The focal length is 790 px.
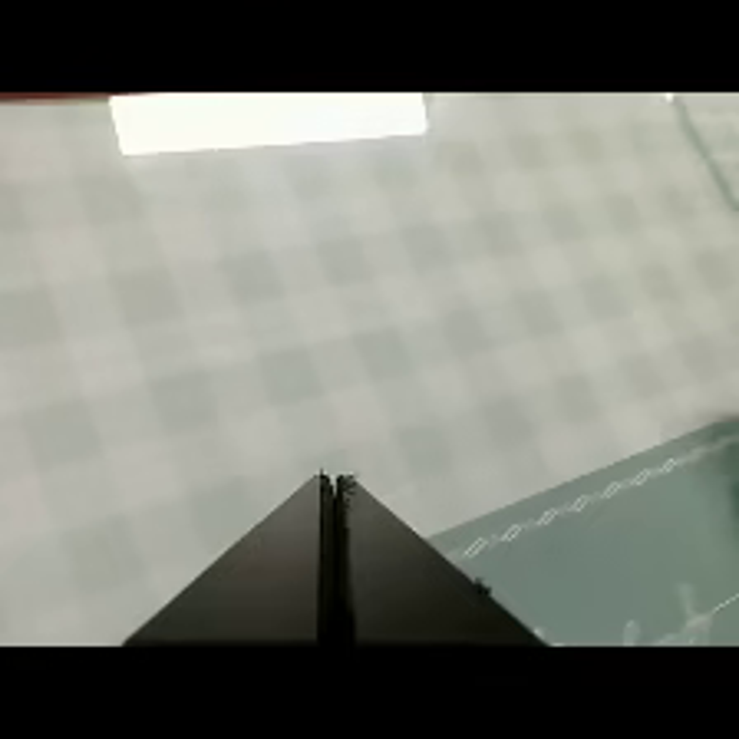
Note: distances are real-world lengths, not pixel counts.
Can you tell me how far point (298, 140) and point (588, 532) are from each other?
1.228 ft

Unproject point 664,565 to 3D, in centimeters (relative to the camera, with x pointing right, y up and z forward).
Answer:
(25.0, -14.4, 61.9)

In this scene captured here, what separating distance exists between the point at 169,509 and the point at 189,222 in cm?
20.0

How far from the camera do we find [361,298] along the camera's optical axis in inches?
23.02

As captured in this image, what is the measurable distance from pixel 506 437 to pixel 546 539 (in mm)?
81

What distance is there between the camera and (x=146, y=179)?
54.5 cm

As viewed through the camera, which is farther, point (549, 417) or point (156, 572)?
point (549, 417)

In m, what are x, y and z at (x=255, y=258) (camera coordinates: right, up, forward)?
(-0.063, 0.087, 0.559)

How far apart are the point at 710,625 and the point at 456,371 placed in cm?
28.2

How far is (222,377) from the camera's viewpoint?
1.706 feet

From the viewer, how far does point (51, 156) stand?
0.521 metres

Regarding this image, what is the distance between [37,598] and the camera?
1.421ft

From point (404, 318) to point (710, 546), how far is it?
317 millimetres

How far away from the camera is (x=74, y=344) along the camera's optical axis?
485mm

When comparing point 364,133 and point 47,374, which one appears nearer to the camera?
point 47,374

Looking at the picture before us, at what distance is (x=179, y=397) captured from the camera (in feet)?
1.652

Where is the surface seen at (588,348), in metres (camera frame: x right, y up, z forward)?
(0.205, 0.029, 0.664)

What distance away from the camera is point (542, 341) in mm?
647

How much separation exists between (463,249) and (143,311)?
268 millimetres

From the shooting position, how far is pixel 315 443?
0.532 meters

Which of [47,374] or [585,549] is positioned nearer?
[47,374]
